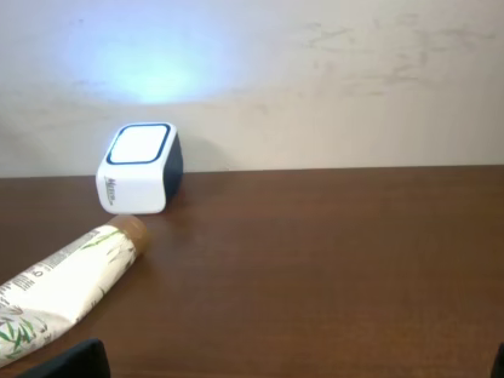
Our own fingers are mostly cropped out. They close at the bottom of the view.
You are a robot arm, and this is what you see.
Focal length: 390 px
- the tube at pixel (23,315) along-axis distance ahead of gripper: 17.6 centimeters
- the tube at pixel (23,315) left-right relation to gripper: left
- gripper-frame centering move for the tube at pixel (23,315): left: 22.0 centimeters / down: 13.0 centimeters
